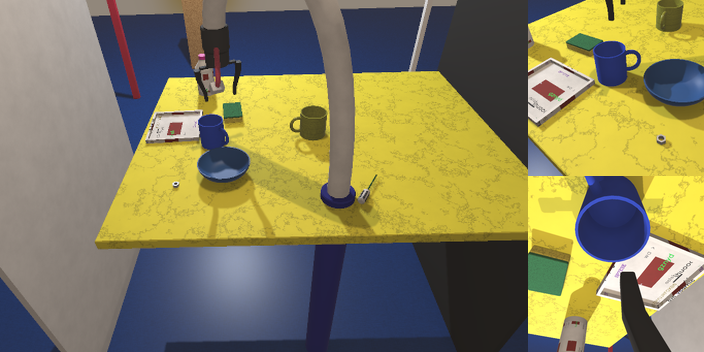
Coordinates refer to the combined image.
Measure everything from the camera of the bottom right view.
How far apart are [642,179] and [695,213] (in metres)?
0.098

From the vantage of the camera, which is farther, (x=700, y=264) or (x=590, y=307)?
(x=590, y=307)

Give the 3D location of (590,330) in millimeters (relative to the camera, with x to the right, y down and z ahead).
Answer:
(-81, 215, 488)

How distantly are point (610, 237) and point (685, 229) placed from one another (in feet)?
0.415

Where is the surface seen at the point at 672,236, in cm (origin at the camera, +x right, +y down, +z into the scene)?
(9.6, -4.6, 25.8)

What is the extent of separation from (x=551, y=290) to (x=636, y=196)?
24.7cm

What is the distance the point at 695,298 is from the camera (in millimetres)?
618

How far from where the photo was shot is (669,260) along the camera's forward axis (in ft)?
0.950

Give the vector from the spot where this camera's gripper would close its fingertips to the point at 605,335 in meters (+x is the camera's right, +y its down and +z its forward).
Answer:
(0.002, 0.236, 0.427)

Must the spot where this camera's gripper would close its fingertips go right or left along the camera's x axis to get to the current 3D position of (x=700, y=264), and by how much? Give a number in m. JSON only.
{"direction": "right", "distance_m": 0.202}

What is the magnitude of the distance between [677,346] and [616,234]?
0.604 meters

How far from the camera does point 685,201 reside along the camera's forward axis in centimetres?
21.9

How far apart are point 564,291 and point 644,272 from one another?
187 mm

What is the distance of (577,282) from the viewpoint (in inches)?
12.98

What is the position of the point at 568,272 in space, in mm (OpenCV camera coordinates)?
(-98, 18, 309)

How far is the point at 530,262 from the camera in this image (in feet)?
0.832

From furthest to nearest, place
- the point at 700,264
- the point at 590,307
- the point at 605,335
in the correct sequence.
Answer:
the point at 605,335, the point at 590,307, the point at 700,264

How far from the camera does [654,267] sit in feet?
0.987

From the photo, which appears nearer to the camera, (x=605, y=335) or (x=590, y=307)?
(x=590, y=307)

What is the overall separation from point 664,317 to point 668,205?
2.101 feet

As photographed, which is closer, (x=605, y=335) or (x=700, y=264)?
(x=700, y=264)

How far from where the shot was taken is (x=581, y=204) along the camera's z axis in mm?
216

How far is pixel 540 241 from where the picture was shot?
25.7 centimetres

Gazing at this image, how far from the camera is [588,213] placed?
21.8 centimetres

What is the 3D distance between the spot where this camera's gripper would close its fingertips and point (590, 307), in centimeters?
32.7

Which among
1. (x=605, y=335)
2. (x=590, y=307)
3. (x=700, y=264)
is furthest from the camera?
(x=605, y=335)
